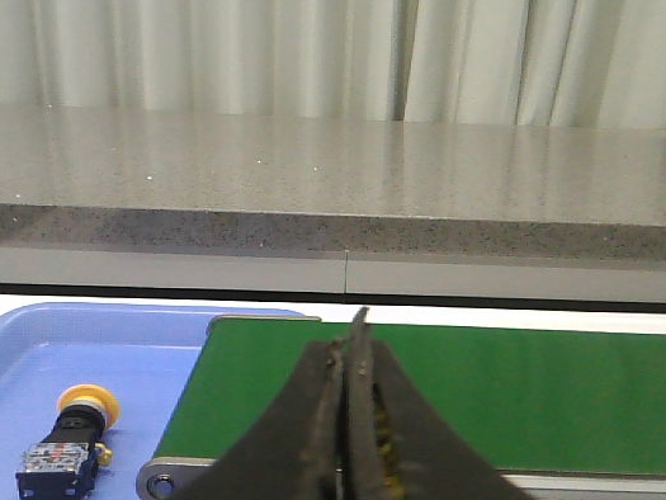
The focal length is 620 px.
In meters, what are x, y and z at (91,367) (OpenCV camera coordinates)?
(-0.191, 0.093, 0.503)

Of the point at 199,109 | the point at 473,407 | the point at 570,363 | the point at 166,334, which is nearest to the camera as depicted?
the point at 473,407

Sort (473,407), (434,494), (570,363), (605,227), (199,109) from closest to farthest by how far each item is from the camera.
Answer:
(434,494) → (473,407) → (570,363) → (605,227) → (199,109)

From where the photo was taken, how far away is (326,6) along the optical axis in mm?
1061

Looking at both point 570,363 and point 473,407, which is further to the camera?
point 570,363

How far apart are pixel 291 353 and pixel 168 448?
0.111 metres

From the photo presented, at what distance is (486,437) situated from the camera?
33.0 cm

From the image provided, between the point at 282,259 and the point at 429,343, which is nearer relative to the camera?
the point at 429,343

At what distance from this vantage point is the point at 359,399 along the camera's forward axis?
10.0 cm

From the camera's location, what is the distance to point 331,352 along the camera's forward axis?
0.115 metres

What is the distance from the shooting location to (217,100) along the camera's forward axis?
112.7cm

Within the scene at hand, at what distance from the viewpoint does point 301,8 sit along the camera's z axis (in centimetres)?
106.1

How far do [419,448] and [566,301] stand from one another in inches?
24.05

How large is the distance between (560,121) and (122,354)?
0.937 metres

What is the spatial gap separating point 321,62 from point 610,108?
0.548 m

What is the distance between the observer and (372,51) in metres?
1.092

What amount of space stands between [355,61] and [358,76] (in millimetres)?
27

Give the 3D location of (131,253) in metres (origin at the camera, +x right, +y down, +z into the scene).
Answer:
(-0.200, 0.003, 0.624)

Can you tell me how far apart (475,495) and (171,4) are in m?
1.123

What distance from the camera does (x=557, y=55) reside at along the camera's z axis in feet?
3.647

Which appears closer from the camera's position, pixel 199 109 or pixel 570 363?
pixel 570 363

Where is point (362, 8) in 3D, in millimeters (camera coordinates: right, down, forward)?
(50, -415, 1064)

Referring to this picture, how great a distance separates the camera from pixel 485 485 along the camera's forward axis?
70mm
